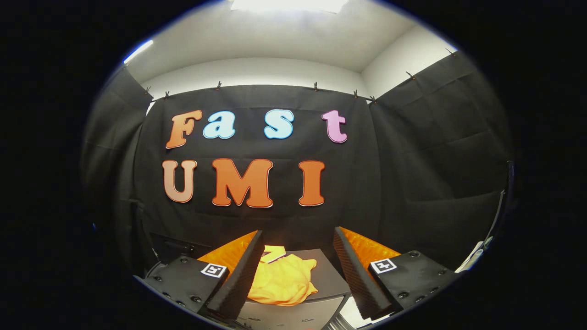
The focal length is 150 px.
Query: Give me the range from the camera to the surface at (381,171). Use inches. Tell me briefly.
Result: Depth: 39.5 inches.
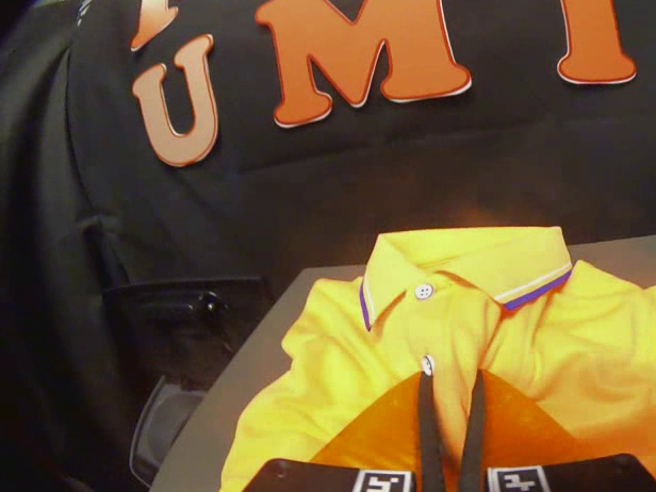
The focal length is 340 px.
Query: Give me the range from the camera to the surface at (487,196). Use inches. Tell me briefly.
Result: Depth: 22.9 inches.
